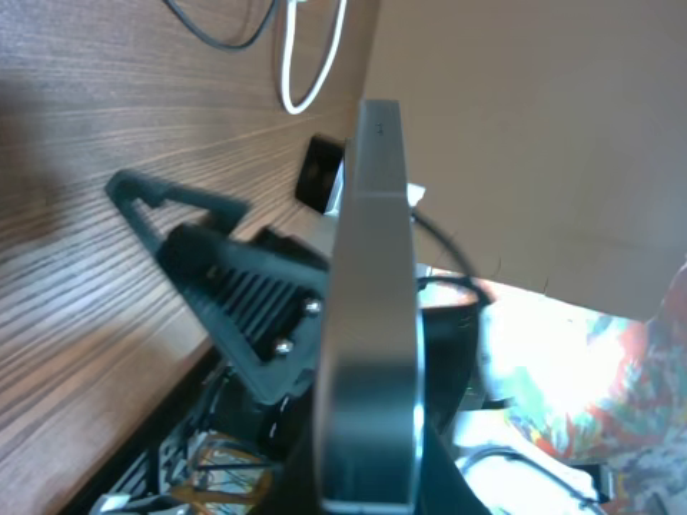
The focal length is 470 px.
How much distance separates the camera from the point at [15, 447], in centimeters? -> Around 26.6 centimeters.
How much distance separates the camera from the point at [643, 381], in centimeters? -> Around 223.5 centimeters.
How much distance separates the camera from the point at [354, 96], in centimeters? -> Around 77.7 centimeters.
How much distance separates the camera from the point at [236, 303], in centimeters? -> Around 19.0 centimeters.
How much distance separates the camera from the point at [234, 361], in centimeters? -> Around 19.3 centimeters.
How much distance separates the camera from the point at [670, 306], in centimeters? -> Around 207.6 centimeters.
